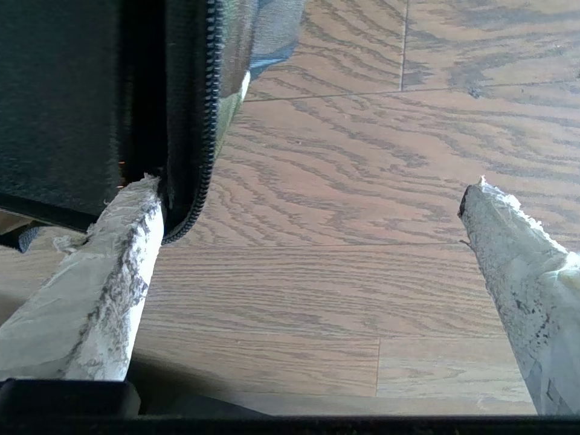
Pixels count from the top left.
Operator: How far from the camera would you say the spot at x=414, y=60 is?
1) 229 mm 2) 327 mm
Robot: 1)
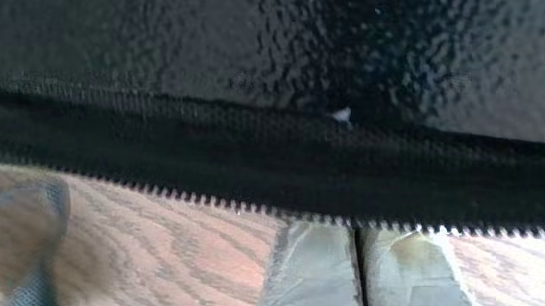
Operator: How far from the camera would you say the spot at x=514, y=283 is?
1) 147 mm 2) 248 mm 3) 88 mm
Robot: 2)
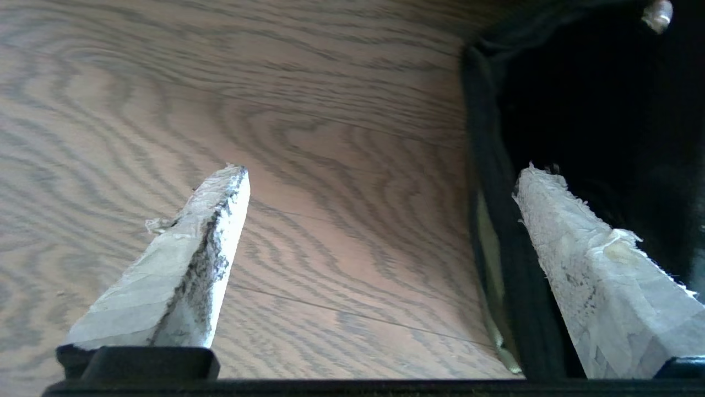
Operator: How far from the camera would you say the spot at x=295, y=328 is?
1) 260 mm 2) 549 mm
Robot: 1)
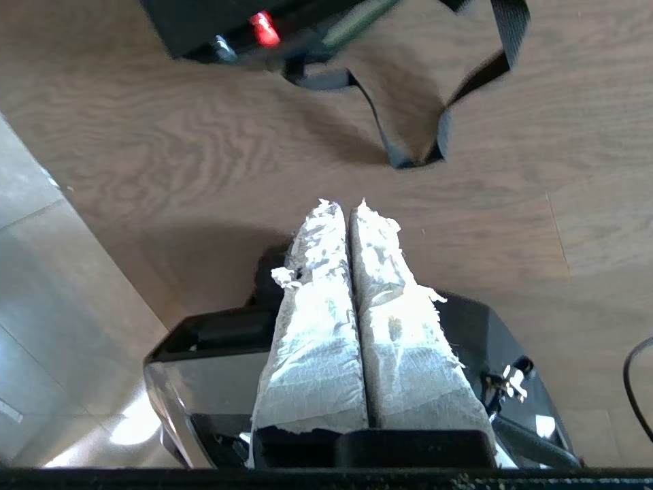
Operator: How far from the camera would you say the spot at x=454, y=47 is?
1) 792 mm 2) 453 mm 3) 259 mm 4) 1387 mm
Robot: 2)
